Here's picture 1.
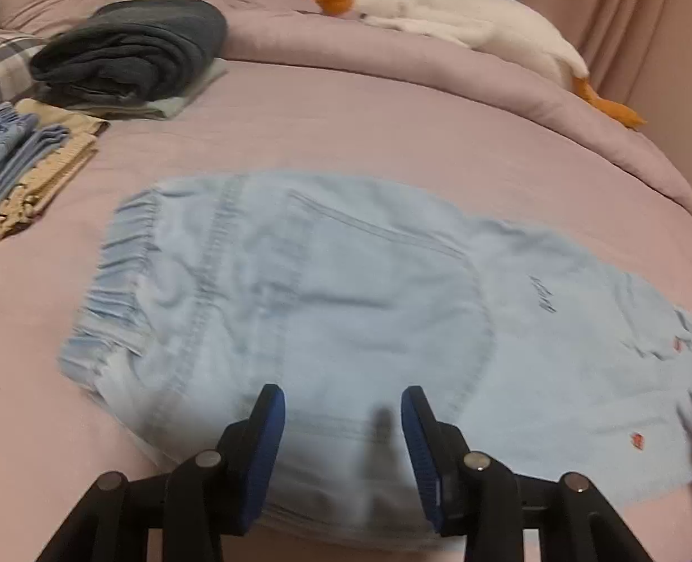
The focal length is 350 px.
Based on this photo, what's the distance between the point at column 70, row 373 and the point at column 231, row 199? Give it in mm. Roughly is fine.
117

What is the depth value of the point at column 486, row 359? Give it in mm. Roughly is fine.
162

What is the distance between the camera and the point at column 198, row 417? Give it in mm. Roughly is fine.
116

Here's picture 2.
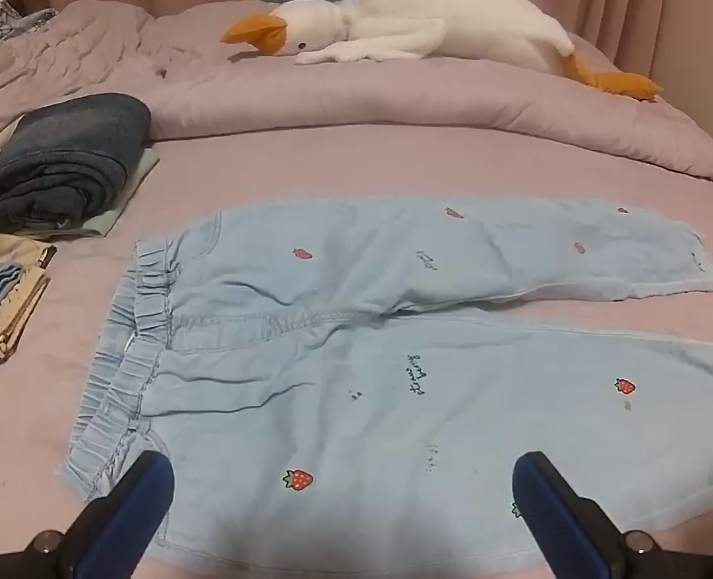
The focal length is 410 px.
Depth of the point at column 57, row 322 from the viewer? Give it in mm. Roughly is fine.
303

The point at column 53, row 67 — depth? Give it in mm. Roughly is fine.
592

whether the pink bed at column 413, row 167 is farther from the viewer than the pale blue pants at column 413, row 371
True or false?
true

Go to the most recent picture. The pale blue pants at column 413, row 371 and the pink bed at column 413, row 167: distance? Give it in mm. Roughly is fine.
295

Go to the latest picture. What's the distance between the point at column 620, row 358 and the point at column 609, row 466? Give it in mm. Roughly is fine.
104

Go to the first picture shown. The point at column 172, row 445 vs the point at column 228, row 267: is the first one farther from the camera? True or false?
false

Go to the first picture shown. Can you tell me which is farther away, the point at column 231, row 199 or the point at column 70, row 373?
point at column 231, row 199

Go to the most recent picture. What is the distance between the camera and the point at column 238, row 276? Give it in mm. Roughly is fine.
322

